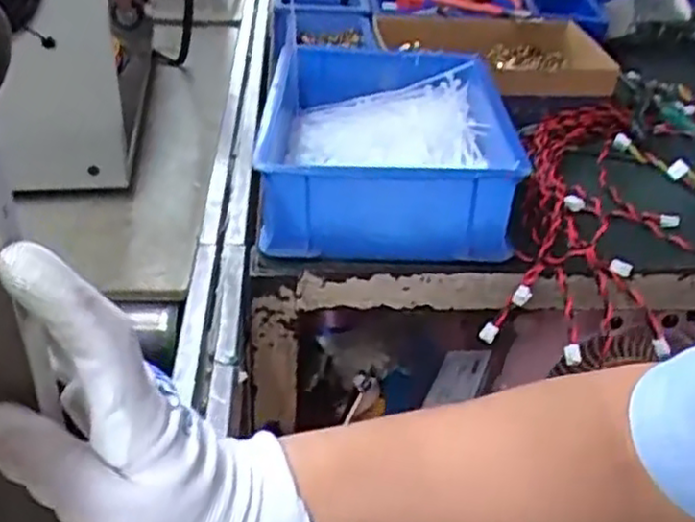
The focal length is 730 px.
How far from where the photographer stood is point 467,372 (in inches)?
36.04

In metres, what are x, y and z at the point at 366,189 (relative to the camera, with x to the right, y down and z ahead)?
(0.014, -0.052, 0.534)

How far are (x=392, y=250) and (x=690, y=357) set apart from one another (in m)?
0.268

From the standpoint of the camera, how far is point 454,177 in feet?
1.723

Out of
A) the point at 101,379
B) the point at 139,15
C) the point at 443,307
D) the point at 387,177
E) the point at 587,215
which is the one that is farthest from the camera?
the point at 139,15

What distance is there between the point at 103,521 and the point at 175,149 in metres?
0.542

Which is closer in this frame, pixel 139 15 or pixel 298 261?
pixel 298 261

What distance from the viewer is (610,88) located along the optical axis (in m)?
0.910

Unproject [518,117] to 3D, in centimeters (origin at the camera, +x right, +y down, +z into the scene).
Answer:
(20.3, -17.0, 86.4)

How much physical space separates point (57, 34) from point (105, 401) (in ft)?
1.387

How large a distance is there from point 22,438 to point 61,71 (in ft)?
1.384

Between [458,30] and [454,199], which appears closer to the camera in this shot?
[454,199]

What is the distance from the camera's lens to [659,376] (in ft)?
1.158

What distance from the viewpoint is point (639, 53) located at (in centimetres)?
110.8

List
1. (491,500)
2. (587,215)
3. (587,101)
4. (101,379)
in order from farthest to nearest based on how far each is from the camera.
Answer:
(587,101) > (587,215) > (491,500) > (101,379)

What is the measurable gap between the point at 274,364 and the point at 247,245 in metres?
0.106

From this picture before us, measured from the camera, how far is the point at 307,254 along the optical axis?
22.55 inches

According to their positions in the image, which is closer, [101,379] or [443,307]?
[101,379]

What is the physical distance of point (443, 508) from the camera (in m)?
0.339

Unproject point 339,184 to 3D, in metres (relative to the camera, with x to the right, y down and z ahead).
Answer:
(-0.006, -0.056, 0.533)

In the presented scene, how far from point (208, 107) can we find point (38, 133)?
1.105ft

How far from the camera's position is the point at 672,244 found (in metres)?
0.642

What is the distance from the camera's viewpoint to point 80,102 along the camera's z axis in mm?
619
